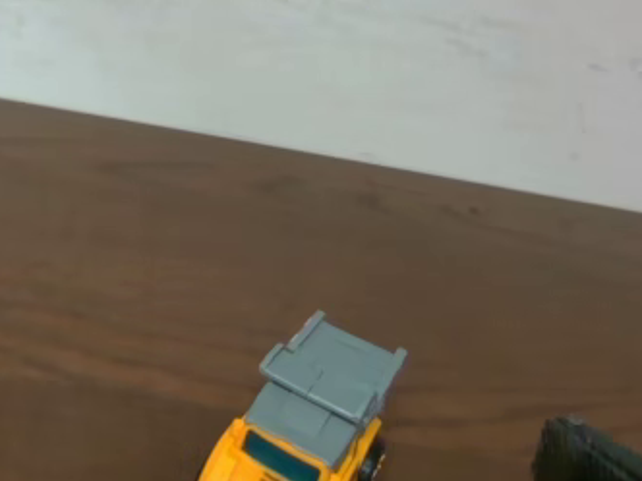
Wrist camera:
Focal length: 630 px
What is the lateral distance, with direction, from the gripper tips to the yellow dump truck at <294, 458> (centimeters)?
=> Roughly 2.1 cm right.
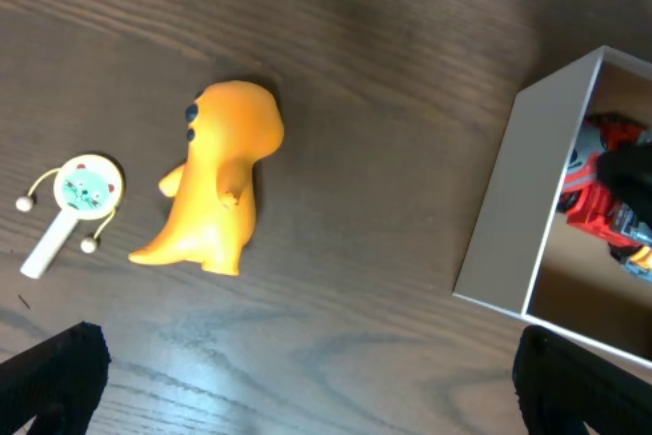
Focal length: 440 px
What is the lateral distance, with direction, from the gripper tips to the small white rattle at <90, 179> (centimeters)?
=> Roughly 16.6 cm left.
